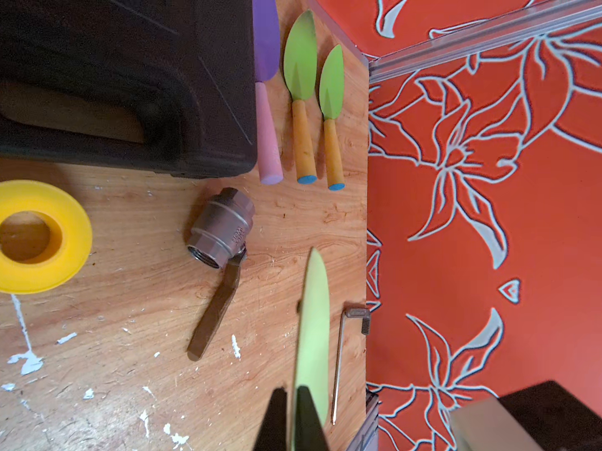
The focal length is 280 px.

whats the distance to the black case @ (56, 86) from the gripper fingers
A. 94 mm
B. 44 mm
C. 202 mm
C.
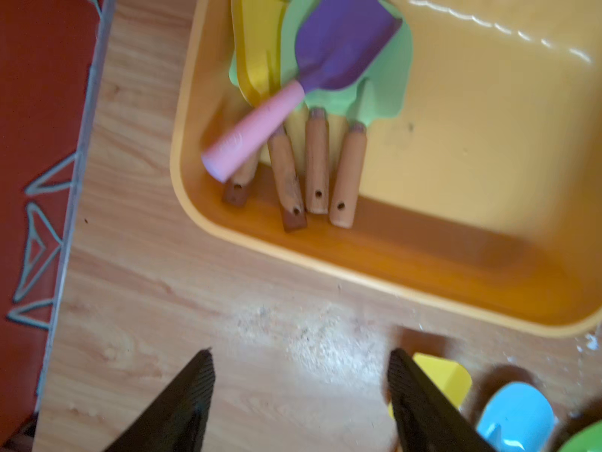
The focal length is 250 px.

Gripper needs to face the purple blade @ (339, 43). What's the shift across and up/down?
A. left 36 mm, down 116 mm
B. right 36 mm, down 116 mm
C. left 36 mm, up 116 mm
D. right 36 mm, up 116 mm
D.
